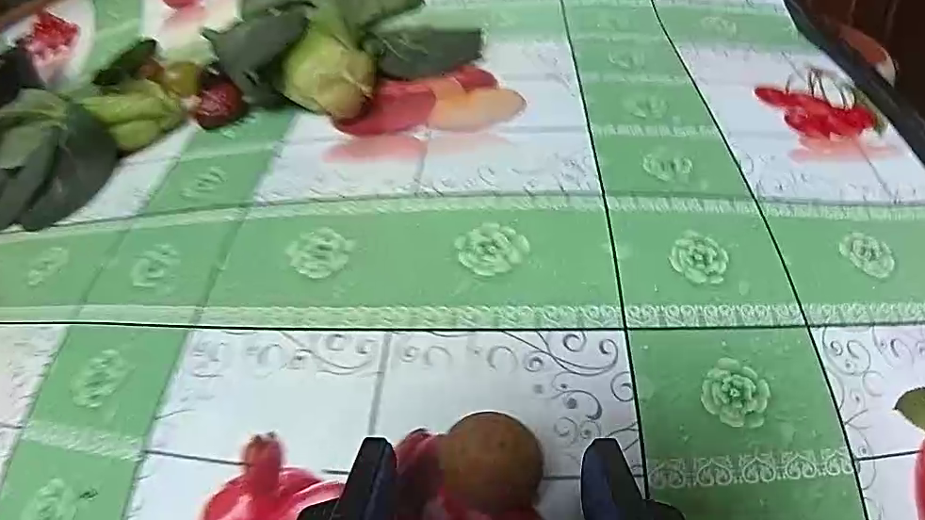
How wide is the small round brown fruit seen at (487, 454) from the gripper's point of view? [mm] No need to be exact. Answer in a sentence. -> The breadth of the small round brown fruit seen at (487, 454) is about 22 mm.
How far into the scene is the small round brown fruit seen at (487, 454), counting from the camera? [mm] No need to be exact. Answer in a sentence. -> The distance from the camera to the small round brown fruit seen at (487, 454) comes out to 120 mm.
